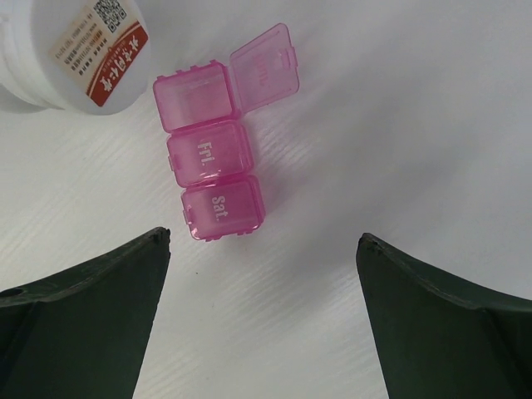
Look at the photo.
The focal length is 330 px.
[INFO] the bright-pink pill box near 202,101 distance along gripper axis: 56 millimetres
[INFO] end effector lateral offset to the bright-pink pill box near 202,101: left by 29 millimetres
